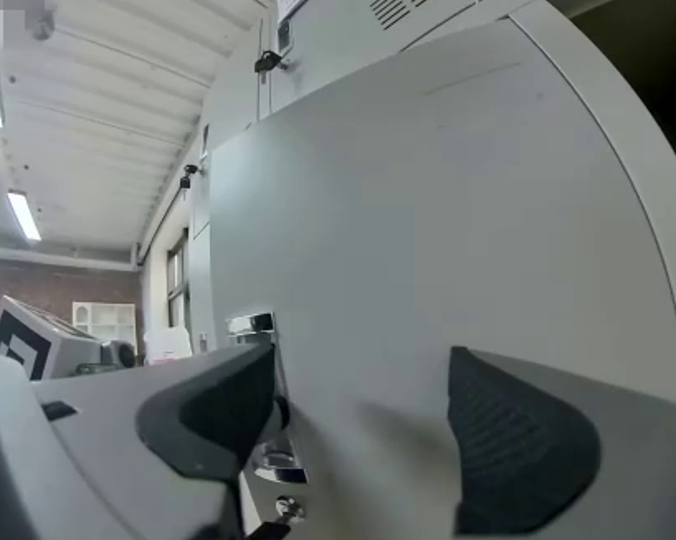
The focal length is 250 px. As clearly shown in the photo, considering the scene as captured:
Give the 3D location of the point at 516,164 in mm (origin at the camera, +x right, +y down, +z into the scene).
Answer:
(81, -46, 89)

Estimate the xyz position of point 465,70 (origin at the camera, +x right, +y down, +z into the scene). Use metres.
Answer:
(0.067, -0.104, 0.095)

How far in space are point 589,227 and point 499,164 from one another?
55mm

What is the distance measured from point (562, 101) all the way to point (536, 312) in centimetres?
11.3

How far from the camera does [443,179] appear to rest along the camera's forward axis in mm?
103

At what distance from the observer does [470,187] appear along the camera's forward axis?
3.85 inches

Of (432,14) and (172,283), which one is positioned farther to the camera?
(172,283)

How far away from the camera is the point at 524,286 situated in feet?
0.298

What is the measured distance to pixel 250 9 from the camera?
95.2 centimetres

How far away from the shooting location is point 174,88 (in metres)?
1.362

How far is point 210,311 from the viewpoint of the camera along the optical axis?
37.4cm

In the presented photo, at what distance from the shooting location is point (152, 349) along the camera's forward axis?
1459mm

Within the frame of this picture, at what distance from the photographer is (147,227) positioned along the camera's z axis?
3072 mm

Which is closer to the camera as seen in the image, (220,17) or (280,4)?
(280,4)

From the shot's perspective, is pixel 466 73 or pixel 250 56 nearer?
pixel 466 73

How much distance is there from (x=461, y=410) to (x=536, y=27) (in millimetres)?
216

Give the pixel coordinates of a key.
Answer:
[266,534]

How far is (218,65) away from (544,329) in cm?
206.4
